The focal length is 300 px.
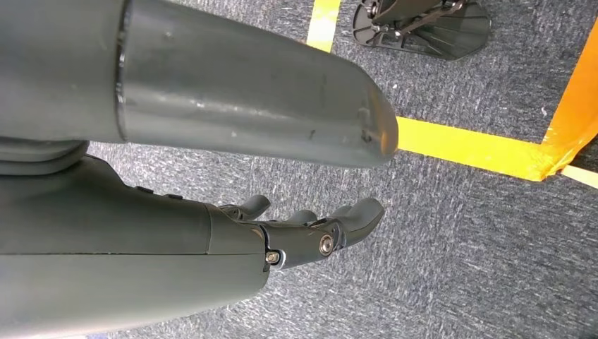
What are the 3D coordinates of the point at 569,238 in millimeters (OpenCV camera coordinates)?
(487, 116, 540)

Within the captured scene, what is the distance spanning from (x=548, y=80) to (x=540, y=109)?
0.05 meters

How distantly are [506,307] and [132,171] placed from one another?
120.0 cm

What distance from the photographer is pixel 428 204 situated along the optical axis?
64.7cm

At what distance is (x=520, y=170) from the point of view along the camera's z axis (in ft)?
1.84

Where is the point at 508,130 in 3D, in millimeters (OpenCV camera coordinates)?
(394, -81, 563)

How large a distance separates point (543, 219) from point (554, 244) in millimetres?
48

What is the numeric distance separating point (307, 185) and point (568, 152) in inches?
20.57

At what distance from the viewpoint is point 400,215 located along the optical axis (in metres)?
0.68

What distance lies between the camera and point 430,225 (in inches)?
25.57

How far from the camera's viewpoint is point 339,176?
0.74 m

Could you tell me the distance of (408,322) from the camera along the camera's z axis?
0.70 meters

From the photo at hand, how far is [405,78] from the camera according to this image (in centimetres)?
64.0

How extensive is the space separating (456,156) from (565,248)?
0.808 ft

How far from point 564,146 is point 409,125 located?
0.27 m

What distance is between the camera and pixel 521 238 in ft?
1.88

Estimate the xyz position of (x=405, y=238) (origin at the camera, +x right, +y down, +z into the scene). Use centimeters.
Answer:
(24.0, 14.5, 67.9)

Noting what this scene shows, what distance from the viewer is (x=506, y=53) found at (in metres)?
0.55
